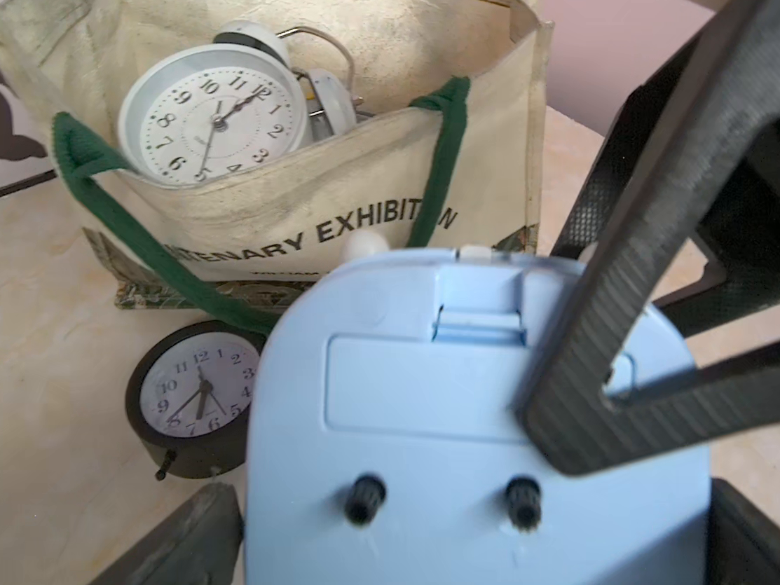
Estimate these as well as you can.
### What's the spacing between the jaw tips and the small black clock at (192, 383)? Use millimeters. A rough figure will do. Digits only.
276

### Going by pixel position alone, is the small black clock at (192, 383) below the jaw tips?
no

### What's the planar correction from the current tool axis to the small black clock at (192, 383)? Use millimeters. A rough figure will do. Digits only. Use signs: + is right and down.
(-173, 127)

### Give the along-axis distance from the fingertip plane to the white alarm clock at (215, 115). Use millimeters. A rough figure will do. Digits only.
218

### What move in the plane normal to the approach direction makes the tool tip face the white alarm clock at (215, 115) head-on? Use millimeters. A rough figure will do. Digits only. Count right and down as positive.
(-142, -27)

